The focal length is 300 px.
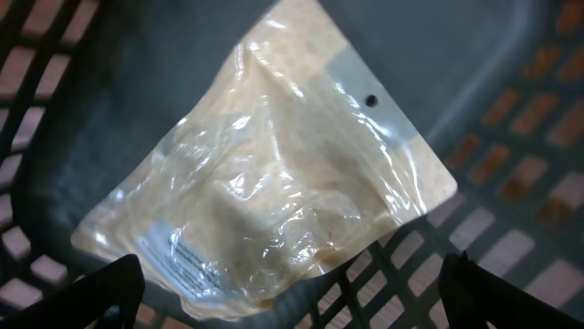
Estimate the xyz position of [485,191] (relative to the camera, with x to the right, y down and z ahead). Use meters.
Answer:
(0.113, 0.015, 0.171)

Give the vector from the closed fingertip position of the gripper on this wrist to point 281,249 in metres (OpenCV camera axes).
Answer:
(-0.006, 0.024, 0.111)

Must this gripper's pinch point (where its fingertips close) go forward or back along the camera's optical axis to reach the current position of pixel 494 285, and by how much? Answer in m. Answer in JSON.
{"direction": "back", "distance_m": 0.024}

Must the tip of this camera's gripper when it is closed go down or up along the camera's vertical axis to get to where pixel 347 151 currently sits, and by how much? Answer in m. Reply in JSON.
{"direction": "up", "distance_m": 0.043}

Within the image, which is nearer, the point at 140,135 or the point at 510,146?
the point at 510,146

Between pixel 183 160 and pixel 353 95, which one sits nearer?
pixel 353 95

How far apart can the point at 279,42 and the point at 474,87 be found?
13.8 cm

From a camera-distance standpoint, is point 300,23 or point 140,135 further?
point 140,135

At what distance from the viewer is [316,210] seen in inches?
8.00

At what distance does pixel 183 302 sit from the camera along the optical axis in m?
0.226

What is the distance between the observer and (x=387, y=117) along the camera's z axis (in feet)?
0.582

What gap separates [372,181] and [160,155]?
0.478 ft

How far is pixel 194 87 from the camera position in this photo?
196 mm

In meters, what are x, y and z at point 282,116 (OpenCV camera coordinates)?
(-0.006, -0.031, 0.191)

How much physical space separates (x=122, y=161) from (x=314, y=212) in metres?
0.140

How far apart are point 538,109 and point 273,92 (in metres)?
0.154

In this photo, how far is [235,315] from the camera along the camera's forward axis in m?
0.229

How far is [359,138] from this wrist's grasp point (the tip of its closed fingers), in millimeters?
112

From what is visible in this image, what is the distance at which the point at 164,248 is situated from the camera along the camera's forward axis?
0.701 feet

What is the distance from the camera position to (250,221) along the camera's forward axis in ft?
0.677

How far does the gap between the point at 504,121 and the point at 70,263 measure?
32.5cm

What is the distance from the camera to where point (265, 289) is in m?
0.213

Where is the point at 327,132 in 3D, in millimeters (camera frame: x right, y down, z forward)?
(22, -21, 190)

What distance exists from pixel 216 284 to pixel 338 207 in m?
0.107

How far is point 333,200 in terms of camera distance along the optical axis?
202mm
